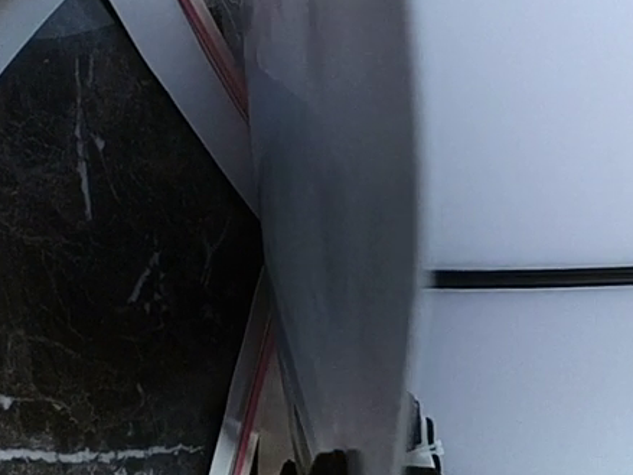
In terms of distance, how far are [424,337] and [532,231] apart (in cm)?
31.0

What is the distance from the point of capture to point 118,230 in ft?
0.850

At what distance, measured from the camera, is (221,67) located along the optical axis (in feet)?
1.118

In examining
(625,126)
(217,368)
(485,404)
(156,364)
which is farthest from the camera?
(485,404)

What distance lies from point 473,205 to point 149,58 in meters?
0.668

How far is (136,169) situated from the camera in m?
0.272

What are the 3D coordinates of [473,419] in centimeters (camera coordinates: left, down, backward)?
(-29.4, 34.8, -86.5)

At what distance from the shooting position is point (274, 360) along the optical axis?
418mm

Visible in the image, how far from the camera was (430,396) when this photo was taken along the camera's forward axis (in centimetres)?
92.2

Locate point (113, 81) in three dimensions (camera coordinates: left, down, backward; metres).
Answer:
(0.114, -0.085, -0.250)

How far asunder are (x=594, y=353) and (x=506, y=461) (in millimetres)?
273

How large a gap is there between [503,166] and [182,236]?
1.883 feet

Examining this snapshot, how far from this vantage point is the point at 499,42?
1.792 ft

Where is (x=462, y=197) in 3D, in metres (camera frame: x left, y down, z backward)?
(-0.246, -0.067, -0.812)

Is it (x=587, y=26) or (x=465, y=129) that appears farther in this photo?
(x=465, y=129)

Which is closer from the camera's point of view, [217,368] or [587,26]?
[217,368]

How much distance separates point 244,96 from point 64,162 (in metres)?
0.182

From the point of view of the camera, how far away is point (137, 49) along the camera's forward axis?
0.871ft

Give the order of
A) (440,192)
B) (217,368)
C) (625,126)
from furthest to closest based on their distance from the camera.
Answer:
(440,192)
(625,126)
(217,368)

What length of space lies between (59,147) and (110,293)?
3.24 inches

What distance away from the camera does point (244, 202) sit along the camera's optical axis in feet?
1.260

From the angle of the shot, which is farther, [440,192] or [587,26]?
[440,192]

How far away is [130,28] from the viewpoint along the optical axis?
0.833ft
